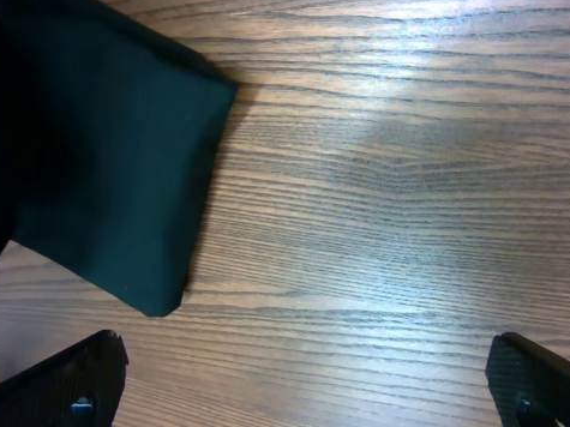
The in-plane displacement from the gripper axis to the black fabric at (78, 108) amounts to 15 centimeters to the left and 3 centimeters up.
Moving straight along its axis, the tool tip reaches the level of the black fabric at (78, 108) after 18 centimeters.
